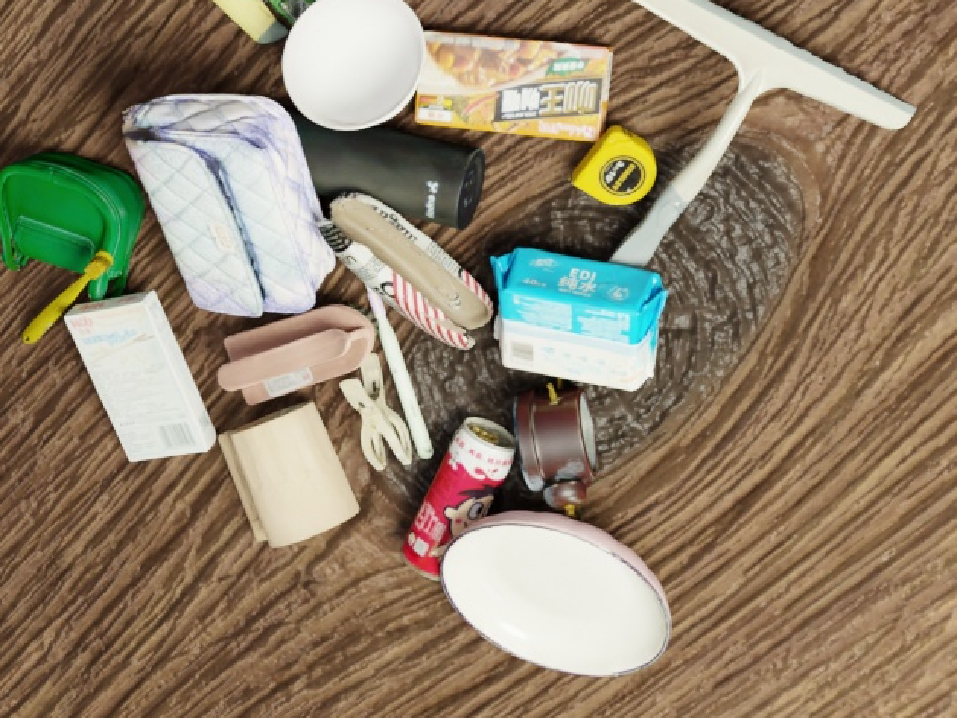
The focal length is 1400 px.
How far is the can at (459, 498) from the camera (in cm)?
117.3
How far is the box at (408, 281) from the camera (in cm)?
114.1
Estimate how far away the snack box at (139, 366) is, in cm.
124.4
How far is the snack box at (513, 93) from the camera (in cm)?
111.7
